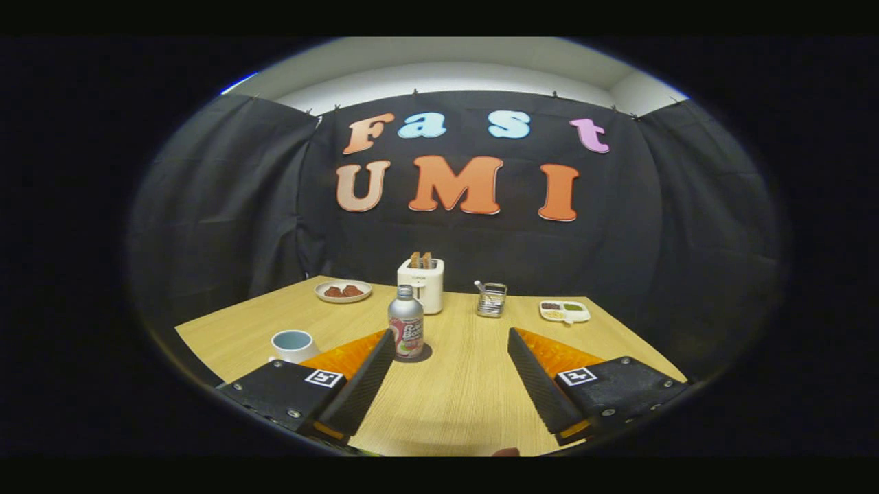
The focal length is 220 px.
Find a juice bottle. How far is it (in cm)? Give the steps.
Position in the image: (406, 324)
Opposite edges: (388, 323), (423, 320)
Span in pixels = sqrt((423 - 388)**2 + (323 - 320)**2) = 35 px
Physical span ~ 6.9 cm
Depth = focal length * physical span / span in pixels = 220 * 6.9 / 35 = 43.4 cm
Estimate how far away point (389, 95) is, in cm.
88.3
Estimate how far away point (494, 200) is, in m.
0.86
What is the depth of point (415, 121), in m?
0.87
